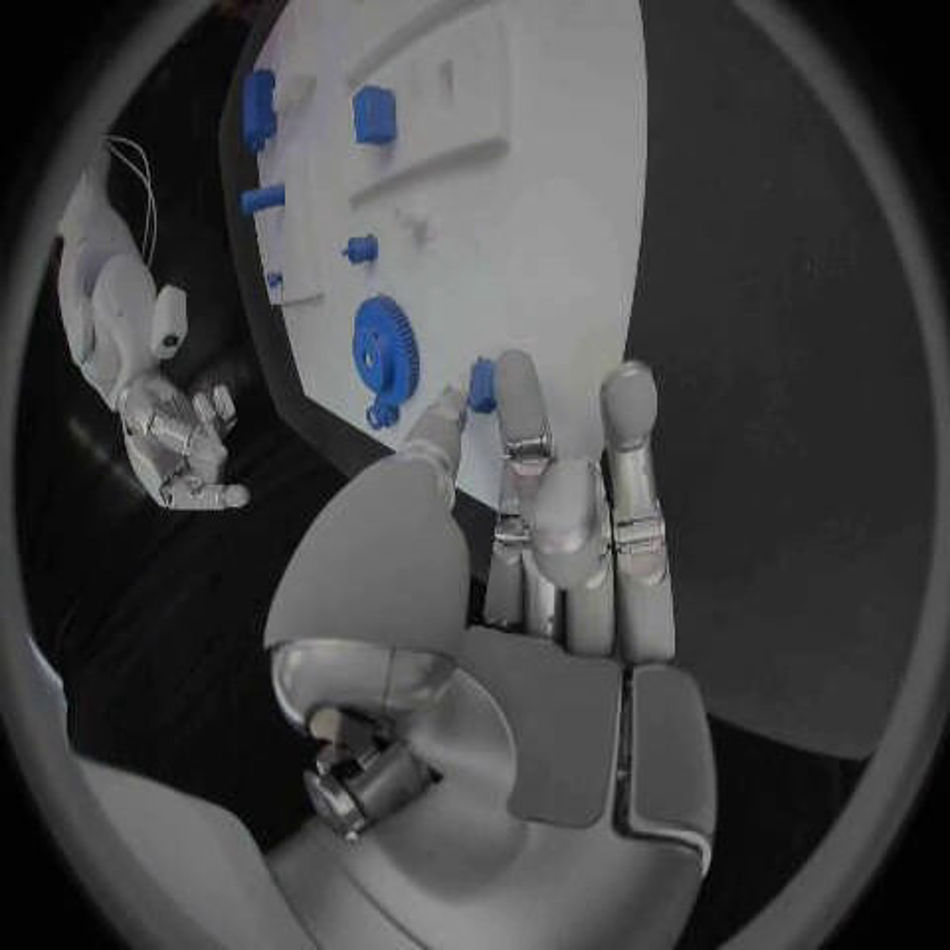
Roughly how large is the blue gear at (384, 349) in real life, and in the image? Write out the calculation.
True span ~ 7.6 cm
Edges: (373, 297), (399, 417)
Apparent span = sqrt((399 - 373)**2 + (417 - 297)**2) = 123 px
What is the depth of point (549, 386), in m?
0.12
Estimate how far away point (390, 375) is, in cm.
16.0
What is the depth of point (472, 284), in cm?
11.6
